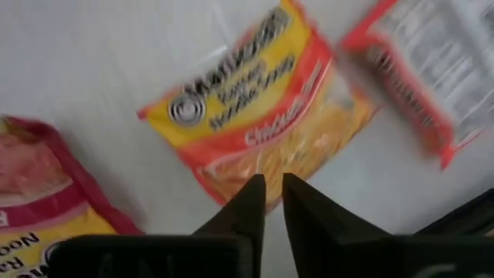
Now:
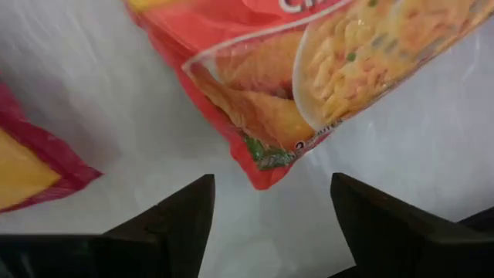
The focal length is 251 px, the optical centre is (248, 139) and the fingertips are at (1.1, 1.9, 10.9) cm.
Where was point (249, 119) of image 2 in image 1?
[233, 195]
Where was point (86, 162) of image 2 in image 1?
[135, 222]
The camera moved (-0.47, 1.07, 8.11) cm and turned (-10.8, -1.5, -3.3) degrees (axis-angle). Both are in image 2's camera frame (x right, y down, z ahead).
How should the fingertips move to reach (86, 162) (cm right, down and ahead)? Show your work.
Same point in image 1: (135, 222)
Lens distortion: small
Corrected for the turn = (135, 222) rotated by (10.8, 1.5, 3.3) degrees = (144, 165)
Parallax in x = 144 − 86 = 58 px
Pixels from centre = 144 − 248 = -104 px
Depth = (focal length × move right − pixels from centre × move ahead) ÷ parallax = (251 × (-0.47) − (-104) × 8.11) ÷ 58 = (-117.97 − (-843.44)) ÷ 58 = 725.47 ÷ 58 = 12.5 cm
Right of the camera = (x − centre x) × depth ÷ focal length = (86 − 248) × 12.5 ÷ 251 = -8.1 cm
Down from the camera = (y − centre y) × depth ÷ focal length = (162 − 139) × 12.5 ÷ 251 = 1.1 cm
Offset = (right, down, depth) − fingertips = (-8.1, 1.1, 12.5) − (1.1, 1.9, 10.9) = (-9.2, -0.8, 1.6) cm
Would the fingertips close on that exact spot? no
